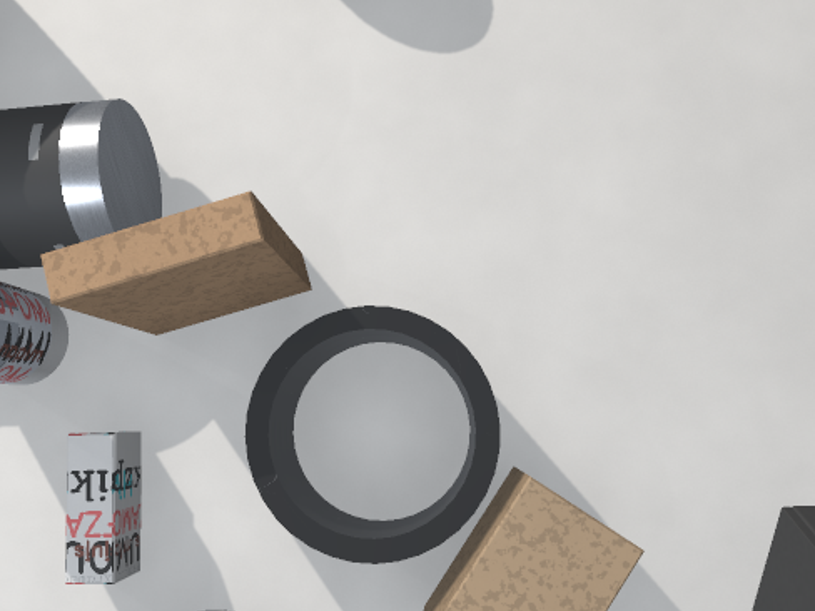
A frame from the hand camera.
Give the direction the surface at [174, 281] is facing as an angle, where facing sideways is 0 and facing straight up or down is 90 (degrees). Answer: 0 degrees.
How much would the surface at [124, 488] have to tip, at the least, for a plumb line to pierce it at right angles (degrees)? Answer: 90 degrees.
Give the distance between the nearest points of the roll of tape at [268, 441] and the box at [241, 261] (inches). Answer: 0.9 inches.
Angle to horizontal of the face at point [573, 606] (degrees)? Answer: 0 degrees.
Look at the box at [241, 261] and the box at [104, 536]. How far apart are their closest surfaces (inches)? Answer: 1.7 inches.
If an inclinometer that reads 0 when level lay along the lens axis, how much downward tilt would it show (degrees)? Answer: 81 degrees.
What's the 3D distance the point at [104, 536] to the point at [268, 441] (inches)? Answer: 3.3 inches.
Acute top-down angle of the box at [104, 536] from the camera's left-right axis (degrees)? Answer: 88 degrees.
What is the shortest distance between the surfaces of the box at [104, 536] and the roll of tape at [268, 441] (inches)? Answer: 2.3 inches.
